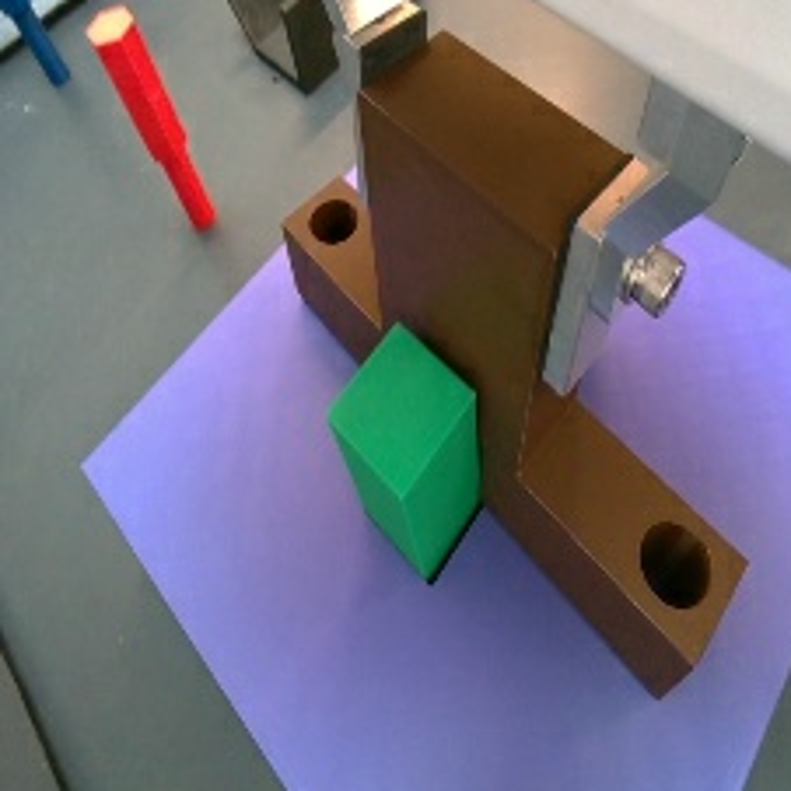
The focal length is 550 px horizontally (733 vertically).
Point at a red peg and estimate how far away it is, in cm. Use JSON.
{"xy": [117, 36], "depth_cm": 25.4}
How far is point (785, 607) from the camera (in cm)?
17.3
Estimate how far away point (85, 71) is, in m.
0.419
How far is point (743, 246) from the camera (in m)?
0.229
